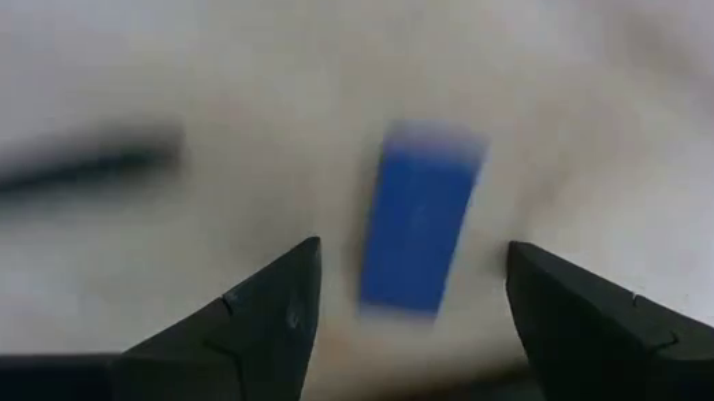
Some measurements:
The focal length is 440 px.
Prompt: Looking at this photo, is the surface at column 168, row 338 farther from the camera than the surface at column 316, row 281?
a: No
b: Yes
Response: a: No

Prompt: The surface at column 318, row 357: more than 5 cm from the lens or not?
a: No
b: Yes
Response: b: Yes

Prompt: From the camera's point of view, which is nearer: the surface at column 579, row 335 or the surface at column 127, row 281?
a: the surface at column 127, row 281
b: the surface at column 579, row 335
Response: b: the surface at column 579, row 335

Prompt: 10 cm — is the surface at column 568, row 166 closer than that to the camera?
a: Yes
b: No
Response: a: Yes

